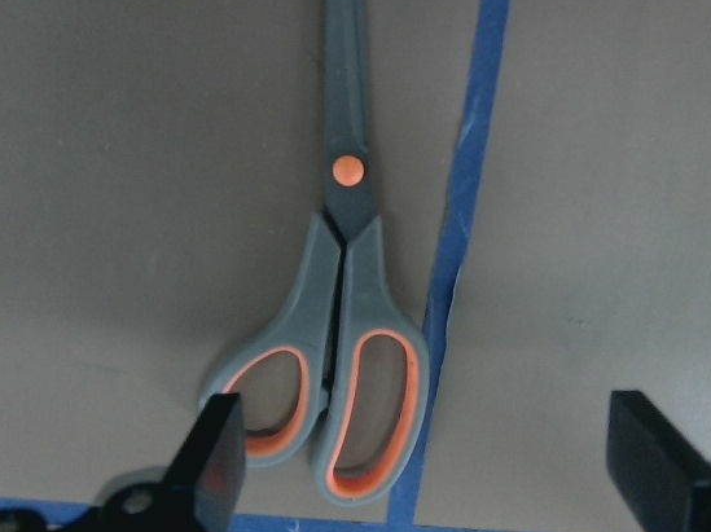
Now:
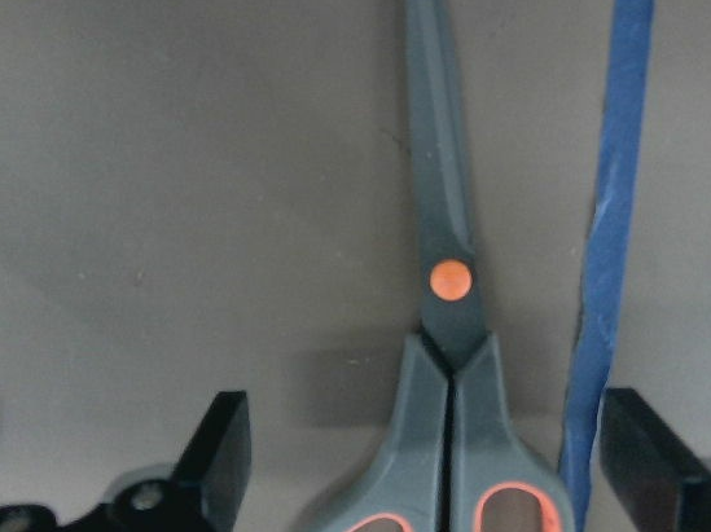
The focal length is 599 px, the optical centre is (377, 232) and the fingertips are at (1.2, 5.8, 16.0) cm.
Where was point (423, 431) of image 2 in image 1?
[320, 284]
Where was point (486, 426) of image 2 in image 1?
[367, 285]
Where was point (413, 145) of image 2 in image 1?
[327, 65]
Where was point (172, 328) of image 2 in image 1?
[130, 191]
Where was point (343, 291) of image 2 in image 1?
[267, 174]
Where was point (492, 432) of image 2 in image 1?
[372, 290]
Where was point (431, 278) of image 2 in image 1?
[333, 168]
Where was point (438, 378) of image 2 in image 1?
[334, 246]
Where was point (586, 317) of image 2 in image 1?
[449, 212]
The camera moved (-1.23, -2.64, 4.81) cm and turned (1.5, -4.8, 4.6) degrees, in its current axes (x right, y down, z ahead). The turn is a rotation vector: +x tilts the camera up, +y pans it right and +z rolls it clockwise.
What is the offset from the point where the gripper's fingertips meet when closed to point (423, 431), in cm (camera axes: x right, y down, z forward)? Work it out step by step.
Match in image 1: (320, 284)
Lens distortion: small
With the camera's turn undone = (320, 284) rotated by (-1.5, 4.8, -4.6) degrees = (375, 302)
Shift in y = 302 - 431 = -129 px
Pixels from centre = 302 - 232 = 70 px
Depth = (focal length * move down - pixels from centre * move ahead) / shift = (599 * (-2.64) - 70 * 4.81) / (-129) = (-1581.36 - 336.7) / (-129) = -1918.06 / (-129) = 14.9 cm
Right of the camera = (x - centre x) * depth / focal length = (423 - 377) * 14.9 / 599 = 1.1 cm
Down from the camera = (y - centre y) * depth / focal length = (431 - 232) * 14.9 / 599 = 5.0 cm
From the fingertips = (right, down, depth) - fingertips = (1.1, 5.0, 14.9) - (1.2, 5.8, 16.0) = (-0.1, -0.8, -1.1) cm
If I closed now, would that point be between the fingertips? maybe
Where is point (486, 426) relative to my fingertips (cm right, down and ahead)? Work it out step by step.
Match in image 1: (367, 285)
Lens distortion: small
With the camera's turn undone = (367, 285) rotated by (-1.5, 4.8, -4.6) degrees = (422, 300)
Shift in y = 300 - 426 = -126 px
Pixels from centre = 300 - 232 = 68 px
Depth = (focal length * move down - pixels from centre * move ahead) / shift = (599 * (-2.64) - 68 * 4.81) / (-126) = (-1581.36 - 327.08) / (-126) = -1908.44 / (-126) = 15.1 cm
Right of the camera = (x - centre x) * depth / focal length = (486 - 377) * 15.1 / 599 = 2.7 cm
Down from the camera = (y - centre y) * depth / focal length = (426 - 232) * 15.1 / 599 = 4.9 cm
From the fingertips = (right, down, depth) - fingertips = (2.7, 4.9, 15.1) - (1.2, 5.8, 16.0) = (1.5, -0.9, -0.9) cm
If I closed now, would that point be between the fingertips? yes
